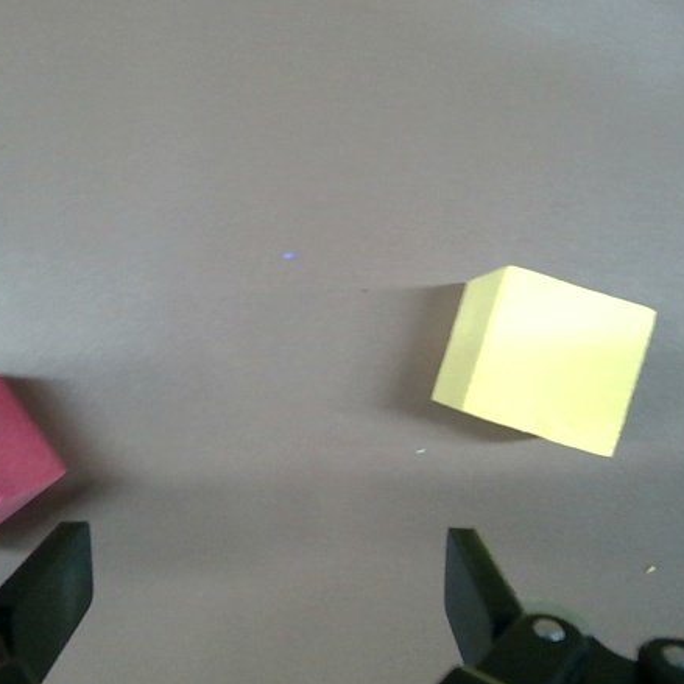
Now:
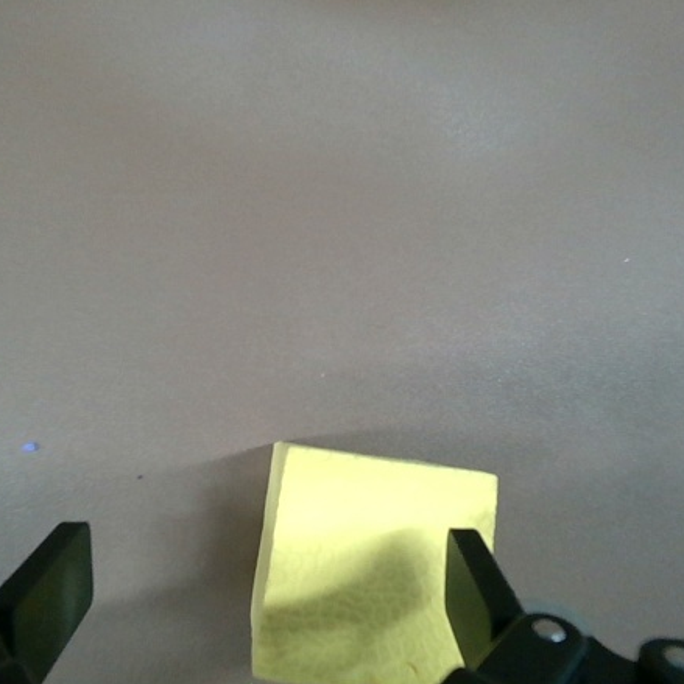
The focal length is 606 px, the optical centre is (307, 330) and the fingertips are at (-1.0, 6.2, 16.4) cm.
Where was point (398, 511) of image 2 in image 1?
[576, 338]
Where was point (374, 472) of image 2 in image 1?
[567, 298]
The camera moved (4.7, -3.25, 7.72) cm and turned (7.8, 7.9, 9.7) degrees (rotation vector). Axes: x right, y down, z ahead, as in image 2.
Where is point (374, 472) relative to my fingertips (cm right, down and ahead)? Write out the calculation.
Same point in image 1: (567, 298)
Lens distortion: small
Without the rotation = (567, 298) rotated by (-7.8, -7.9, -9.7) degrees = (471, 345)
Disparity in y = 345 - 472 = -127 px
Pixels from centre = 345 - 330 = 15 px
Depth = (focal length * move down - pixels from centre * move ahead) / disparity = (606 * (-3.25) - 15 * 7.72) / (-127) = (-1969.5 - 115.8) / (-127) = -2085.3 / (-127) = 16.4 cm
Right of the camera = (x - centre x) * depth / focal length = (374 - 307) * 16.4 / 606 = 1.8 cm
Down from the camera = (y - centre y) * depth / focal length = (472 - 330) * 16.4 / 606 = 3.8 cm
From the fingertips = (right, down, depth) - fingertips = (1.8, 3.8, 16.4) - (-1.0, 6.2, 16.4) = (2.8, -2.4, 0.0) cm
Would closing now pinch that exact spot? no
